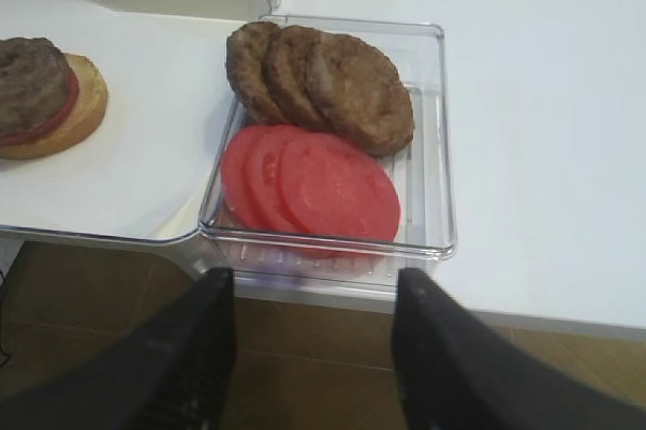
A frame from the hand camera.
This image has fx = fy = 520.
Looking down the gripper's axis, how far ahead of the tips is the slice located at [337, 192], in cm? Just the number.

18.0

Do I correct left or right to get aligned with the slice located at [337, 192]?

right

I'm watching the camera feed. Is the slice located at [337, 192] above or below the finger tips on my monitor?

above

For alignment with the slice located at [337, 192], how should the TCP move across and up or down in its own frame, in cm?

1.3 to the right and 4.1 down

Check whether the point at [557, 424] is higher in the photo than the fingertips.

no

